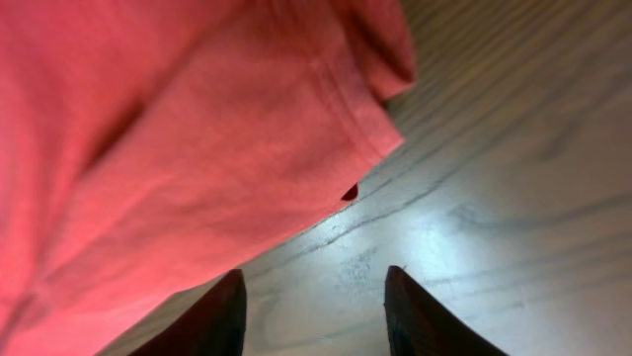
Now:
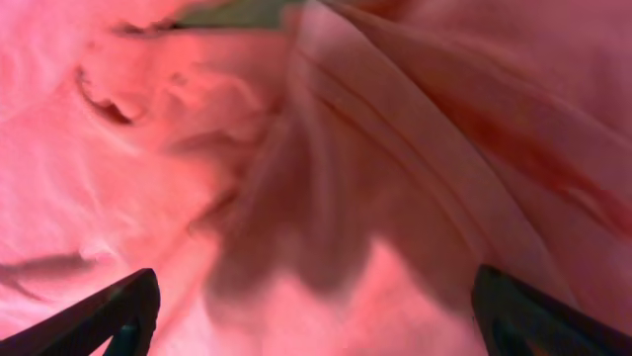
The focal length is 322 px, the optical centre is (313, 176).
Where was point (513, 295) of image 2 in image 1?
on the gripper
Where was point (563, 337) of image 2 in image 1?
on the gripper
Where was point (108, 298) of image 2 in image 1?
on the gripper
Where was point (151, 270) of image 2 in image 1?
on the gripper
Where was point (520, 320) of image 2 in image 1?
on the gripper
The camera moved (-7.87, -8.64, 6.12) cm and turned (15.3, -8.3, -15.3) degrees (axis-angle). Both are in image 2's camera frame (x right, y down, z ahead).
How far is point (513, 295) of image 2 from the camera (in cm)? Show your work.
In image 1: it moves with the camera, so can't triangulate
Depth by eye ≈ 7.7 cm
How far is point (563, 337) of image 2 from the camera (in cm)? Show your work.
In image 1: it moves with the camera, so can't triangulate
Depth by eye ≈ 6.2 cm
